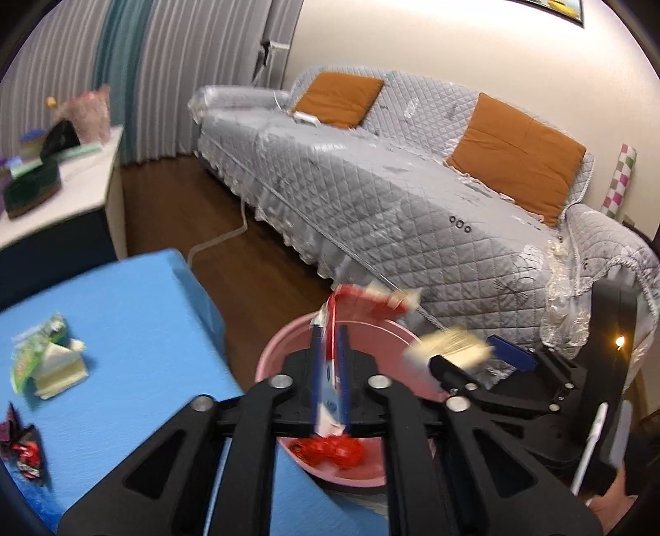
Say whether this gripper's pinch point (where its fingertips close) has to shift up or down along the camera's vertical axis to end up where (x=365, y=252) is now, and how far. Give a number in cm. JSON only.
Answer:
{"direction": "up", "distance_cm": 7.5}

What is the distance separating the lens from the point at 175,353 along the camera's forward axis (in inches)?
8.63

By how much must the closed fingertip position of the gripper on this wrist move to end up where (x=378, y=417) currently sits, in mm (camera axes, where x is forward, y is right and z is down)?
(-68, 14, 8)

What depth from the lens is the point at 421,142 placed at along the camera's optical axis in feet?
3.42

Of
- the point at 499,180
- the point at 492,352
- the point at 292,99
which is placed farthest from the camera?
the point at 292,99

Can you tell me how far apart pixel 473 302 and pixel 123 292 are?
1.915 feet

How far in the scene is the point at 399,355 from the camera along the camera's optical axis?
368 millimetres

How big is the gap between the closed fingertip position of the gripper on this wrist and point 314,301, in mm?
655

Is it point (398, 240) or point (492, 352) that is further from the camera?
point (398, 240)

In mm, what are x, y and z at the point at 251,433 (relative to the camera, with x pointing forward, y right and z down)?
(51, -20, 41)

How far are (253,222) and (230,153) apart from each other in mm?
347

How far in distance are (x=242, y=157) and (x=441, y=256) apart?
0.87 m

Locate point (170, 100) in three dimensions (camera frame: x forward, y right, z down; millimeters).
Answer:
(1362, -1247, -1316)

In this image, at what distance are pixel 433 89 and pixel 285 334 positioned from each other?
128.0cm

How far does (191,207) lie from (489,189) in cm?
130.1

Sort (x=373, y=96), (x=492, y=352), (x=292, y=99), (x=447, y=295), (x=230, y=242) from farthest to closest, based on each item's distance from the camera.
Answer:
(x=292, y=99), (x=373, y=96), (x=230, y=242), (x=447, y=295), (x=492, y=352)

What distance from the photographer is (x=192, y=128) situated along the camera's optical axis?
164.3 centimetres

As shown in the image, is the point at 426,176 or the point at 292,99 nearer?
the point at 426,176

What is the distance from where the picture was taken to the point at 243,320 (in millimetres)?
665

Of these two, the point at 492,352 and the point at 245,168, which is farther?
the point at 245,168

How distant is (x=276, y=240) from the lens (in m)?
1.00

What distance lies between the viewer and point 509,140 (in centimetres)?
67.8

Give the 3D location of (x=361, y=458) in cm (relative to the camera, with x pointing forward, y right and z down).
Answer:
(36.3, 5.5, 34.2)

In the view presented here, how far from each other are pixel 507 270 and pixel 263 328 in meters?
0.60

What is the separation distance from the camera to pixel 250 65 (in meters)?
1.61

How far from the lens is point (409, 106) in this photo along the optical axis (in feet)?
3.42

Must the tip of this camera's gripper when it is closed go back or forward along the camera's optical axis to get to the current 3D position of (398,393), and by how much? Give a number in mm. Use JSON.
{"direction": "back", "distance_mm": 62}
